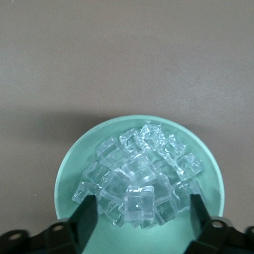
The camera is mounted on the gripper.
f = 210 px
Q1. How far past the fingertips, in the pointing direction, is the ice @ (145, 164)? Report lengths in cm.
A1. About 2.4 centimetres.

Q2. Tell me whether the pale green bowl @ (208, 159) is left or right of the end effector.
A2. Right.

